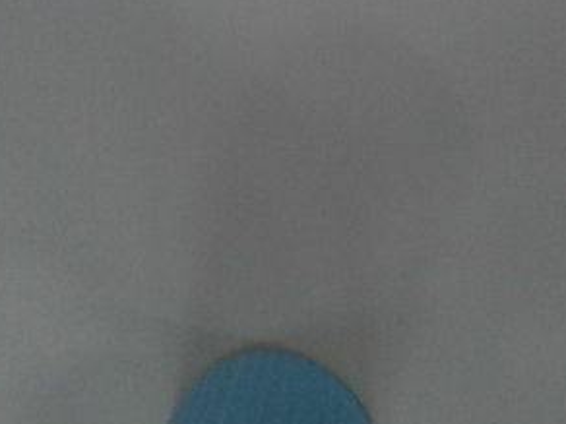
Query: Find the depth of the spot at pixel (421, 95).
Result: About 30.1 cm from the camera.
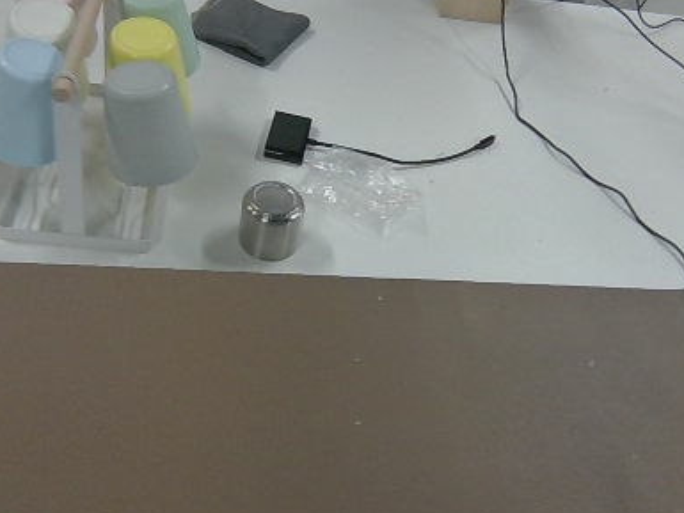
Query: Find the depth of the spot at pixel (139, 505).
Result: About 46.9 cm from the camera.
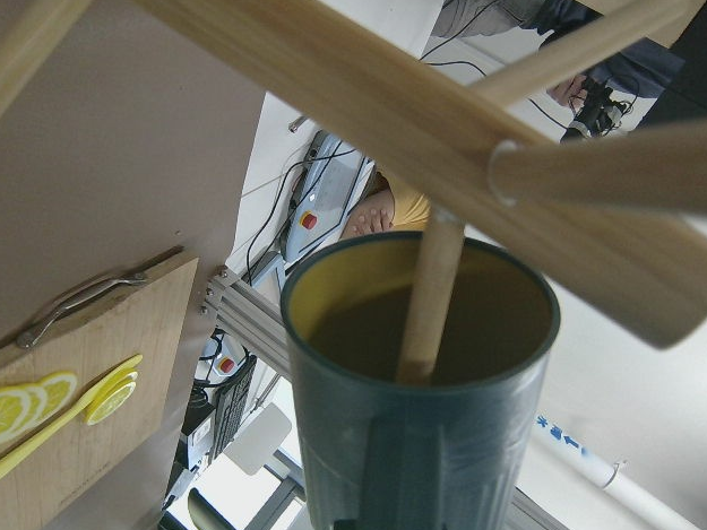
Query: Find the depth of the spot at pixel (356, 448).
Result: About 13.4 cm from the camera.
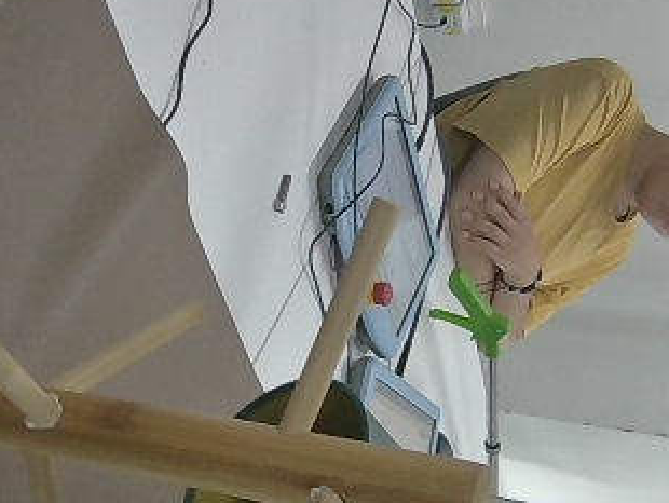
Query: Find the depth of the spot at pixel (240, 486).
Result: About 31.6 cm from the camera.
